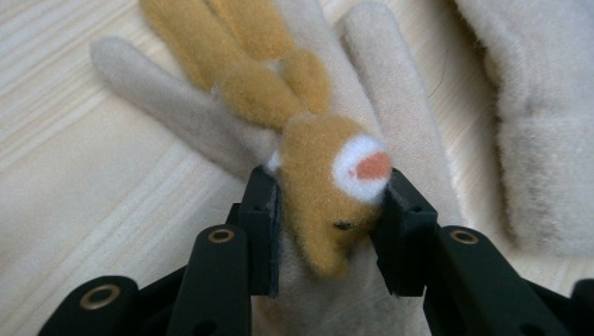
In camera coordinates, the spot at pixel x=341, y=144 has a depth of 8.4 cm.
From the lens, the spot at pixel x=355, y=83 is about 10.4 cm away.
The real-world distance between the spot at pixel x=493, y=268 and the spot at pixel x=310, y=275 is approximately 4.5 cm.
Relative to the camera, the spot at pixel x=439, y=140 sits at a depth of 12.5 cm.
Looking at the spot at pixel x=495, y=202 and the spot at pixel x=493, y=268, the one further back is the spot at pixel x=495, y=202.
